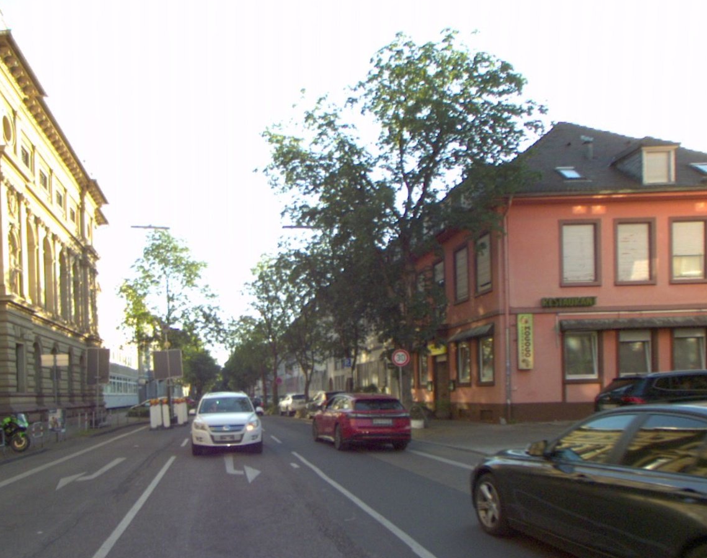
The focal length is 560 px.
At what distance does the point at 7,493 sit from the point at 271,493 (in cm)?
489

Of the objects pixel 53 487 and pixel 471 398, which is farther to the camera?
pixel 471 398

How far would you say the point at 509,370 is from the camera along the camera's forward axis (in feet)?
73.4

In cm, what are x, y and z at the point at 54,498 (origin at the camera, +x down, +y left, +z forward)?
(361, 503, 826)

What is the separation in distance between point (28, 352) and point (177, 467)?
49.4 ft

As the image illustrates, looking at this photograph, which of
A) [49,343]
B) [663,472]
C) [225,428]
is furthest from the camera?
[49,343]

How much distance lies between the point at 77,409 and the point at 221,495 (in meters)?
27.0

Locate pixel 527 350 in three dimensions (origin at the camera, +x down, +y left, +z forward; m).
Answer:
(2.75, -5.98, 22.55)

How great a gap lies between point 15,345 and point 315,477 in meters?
17.2

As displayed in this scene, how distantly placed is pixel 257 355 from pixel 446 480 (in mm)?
46069

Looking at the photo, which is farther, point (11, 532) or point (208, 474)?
point (208, 474)

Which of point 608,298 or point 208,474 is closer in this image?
point 208,474

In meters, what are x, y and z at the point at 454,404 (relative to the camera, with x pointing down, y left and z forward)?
(5.62, -4.20, 26.18)

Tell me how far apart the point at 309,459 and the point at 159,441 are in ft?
25.7

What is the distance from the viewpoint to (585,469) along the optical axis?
16.2 feet

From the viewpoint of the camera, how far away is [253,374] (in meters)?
65.7

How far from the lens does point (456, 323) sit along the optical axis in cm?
2649

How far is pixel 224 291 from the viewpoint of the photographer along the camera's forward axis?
41.7 meters

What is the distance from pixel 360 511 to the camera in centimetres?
767

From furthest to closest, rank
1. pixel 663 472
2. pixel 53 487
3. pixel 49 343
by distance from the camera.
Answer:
1. pixel 49 343
2. pixel 53 487
3. pixel 663 472

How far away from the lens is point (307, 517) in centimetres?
720

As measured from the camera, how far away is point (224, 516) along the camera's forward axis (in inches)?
277

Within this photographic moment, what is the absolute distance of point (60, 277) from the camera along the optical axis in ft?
100.0
